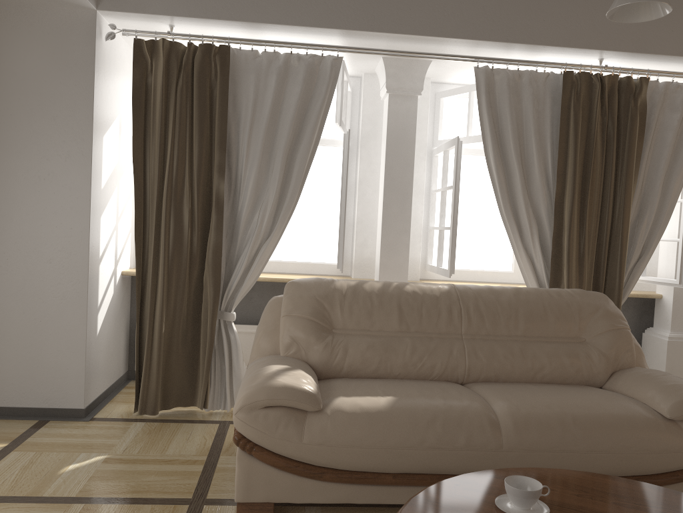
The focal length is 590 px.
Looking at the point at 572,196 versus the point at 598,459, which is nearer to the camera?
the point at 598,459

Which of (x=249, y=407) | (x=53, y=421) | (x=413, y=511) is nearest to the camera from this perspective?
(x=413, y=511)

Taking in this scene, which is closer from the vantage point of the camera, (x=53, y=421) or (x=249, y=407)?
(x=249, y=407)

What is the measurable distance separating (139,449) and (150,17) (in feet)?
7.73

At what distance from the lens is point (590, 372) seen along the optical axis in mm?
2891

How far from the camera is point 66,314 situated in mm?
3350

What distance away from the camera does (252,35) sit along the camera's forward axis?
3.57 metres

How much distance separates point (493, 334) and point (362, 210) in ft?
5.58

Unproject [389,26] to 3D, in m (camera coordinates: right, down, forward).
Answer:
(0.28, -1.33, 3.42)

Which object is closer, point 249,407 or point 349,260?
point 249,407

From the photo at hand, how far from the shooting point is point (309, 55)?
356 cm

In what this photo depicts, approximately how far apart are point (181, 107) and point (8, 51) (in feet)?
3.14

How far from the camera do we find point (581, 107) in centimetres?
365

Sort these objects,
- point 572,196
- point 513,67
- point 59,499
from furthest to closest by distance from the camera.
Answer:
point 513,67
point 572,196
point 59,499

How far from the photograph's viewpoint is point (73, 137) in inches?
130

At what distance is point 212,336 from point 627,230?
262 cm

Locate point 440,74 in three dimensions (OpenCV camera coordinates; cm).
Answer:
(71, -130, 424)

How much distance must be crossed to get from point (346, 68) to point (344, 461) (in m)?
2.60

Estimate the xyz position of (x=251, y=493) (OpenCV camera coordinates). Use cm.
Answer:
(-35, 92, 230)

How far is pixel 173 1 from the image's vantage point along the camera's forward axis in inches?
130

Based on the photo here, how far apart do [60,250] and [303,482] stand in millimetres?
1982

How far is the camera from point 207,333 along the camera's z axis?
355cm

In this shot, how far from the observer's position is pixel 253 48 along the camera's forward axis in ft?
12.6
